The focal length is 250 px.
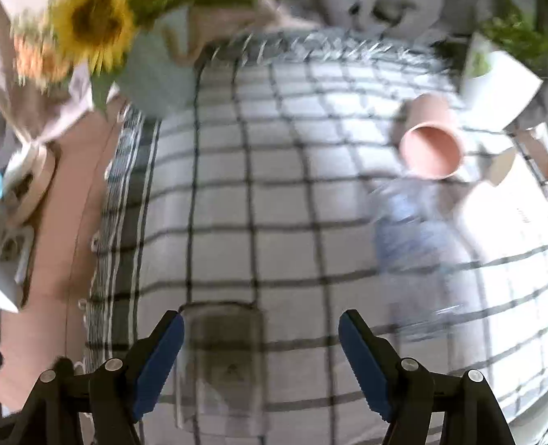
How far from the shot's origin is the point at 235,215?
9.76 inches

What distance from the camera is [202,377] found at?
18.1cm

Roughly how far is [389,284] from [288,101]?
0.27m

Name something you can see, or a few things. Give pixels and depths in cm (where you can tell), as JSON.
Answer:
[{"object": "checked cloth", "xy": [290, 220], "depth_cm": 24.3}, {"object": "sunflower vase", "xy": [155, 73], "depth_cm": 25.9}, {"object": "pink cup", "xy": [430, 143], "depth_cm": 25.2}, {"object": "clear printed cup", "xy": [416, 232]}, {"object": "white plant pot", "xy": [498, 81]}, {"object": "clear square glass cup", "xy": [222, 365]}]

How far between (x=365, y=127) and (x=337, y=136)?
0.04m

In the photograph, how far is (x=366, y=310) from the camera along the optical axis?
0.20 m

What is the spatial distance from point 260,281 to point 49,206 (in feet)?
1.23

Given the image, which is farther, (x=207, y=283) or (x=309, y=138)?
(x=309, y=138)

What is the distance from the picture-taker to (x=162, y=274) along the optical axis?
0.739 ft

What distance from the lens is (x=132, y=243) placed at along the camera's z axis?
242 millimetres

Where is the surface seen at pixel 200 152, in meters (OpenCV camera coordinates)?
(-0.088, -0.087, 0.291)

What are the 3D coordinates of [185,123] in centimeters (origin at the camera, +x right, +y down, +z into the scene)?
(-12.2, -14.2, 32.2)

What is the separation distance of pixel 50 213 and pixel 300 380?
0.43m

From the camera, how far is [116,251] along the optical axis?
0.24 meters

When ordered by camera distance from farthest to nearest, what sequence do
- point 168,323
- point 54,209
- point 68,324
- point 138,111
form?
point 138,111
point 54,209
point 68,324
point 168,323

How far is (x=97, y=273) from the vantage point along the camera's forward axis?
9.16 inches

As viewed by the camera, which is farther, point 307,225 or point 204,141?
point 204,141

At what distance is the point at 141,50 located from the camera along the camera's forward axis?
8.38 inches
